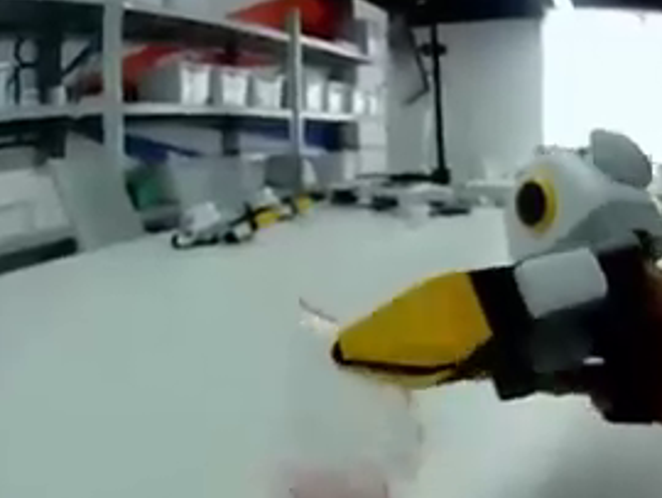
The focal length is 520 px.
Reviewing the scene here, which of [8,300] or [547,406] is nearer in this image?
[547,406]

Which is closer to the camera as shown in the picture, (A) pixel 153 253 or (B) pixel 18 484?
(B) pixel 18 484

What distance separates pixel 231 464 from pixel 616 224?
9.45 inches

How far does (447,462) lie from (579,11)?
18.266 ft

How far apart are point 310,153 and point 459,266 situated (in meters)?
3.228

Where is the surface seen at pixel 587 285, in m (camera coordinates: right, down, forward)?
(0.090, 0.011, 0.168)

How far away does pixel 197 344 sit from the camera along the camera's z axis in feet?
1.582

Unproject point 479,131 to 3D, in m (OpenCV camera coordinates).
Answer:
(1.550, -1.285, 5.289)

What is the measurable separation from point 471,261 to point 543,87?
4838 millimetres

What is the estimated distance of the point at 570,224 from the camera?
0.217 m

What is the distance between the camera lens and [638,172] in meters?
0.230

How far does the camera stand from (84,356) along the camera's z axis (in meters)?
0.456

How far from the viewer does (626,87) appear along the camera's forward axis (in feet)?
14.508

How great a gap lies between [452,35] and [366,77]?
144.5 centimetres

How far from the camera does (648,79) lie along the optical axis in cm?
427.7

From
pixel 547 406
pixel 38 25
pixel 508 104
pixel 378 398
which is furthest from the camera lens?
pixel 508 104

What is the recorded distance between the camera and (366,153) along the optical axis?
4.629 meters

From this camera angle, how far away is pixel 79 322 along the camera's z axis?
1.871 ft

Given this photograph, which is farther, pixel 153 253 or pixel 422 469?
pixel 153 253

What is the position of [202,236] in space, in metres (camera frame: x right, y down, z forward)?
(-0.265, -0.030, 1.055)

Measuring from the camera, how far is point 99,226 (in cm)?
153.2

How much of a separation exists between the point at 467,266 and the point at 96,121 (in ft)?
7.404

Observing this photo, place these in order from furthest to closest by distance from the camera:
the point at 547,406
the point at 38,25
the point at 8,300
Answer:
the point at 38,25 > the point at 8,300 > the point at 547,406
